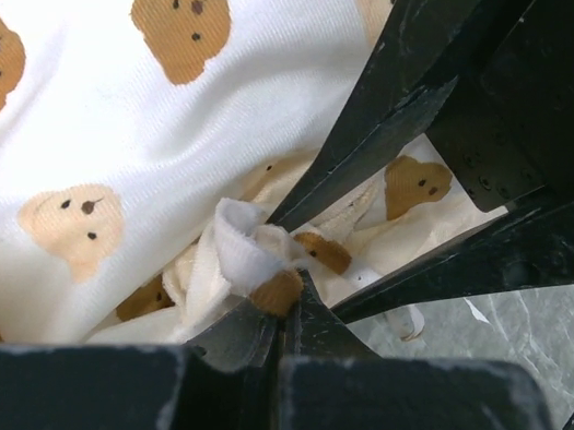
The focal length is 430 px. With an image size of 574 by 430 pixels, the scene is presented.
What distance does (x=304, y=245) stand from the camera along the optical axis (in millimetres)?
190

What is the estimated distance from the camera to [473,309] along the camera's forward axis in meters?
0.344

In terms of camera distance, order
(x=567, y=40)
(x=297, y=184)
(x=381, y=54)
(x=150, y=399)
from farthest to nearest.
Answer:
(x=297, y=184), (x=381, y=54), (x=567, y=40), (x=150, y=399)

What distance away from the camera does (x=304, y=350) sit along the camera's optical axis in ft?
0.251

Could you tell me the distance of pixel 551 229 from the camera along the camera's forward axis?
0.091 metres

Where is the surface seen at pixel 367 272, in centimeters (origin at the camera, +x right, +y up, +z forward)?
(3.8, -2.7, 19.8)

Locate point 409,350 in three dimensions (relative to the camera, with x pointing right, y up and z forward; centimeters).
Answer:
(9.7, -10.7, 33.1)

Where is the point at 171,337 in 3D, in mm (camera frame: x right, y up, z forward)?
(-39, -42, 146)

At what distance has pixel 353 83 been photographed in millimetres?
167

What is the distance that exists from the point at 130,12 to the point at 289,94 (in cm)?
6.4

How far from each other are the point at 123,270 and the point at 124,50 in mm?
79

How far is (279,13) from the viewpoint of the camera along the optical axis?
15.2 cm

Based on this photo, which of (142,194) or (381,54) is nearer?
(381,54)

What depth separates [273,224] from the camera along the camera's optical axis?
14.7 centimetres

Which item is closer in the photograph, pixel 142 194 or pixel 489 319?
pixel 142 194

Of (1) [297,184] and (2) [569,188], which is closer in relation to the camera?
(2) [569,188]

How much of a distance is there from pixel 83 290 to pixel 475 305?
0.991ft

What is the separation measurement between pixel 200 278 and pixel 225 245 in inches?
1.40

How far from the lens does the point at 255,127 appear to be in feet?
0.525

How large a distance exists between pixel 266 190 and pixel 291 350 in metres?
0.098

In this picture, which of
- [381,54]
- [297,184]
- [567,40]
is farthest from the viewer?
[297,184]

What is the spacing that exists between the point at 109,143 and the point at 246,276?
0.259 feet

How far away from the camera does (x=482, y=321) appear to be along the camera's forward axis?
0.343 m
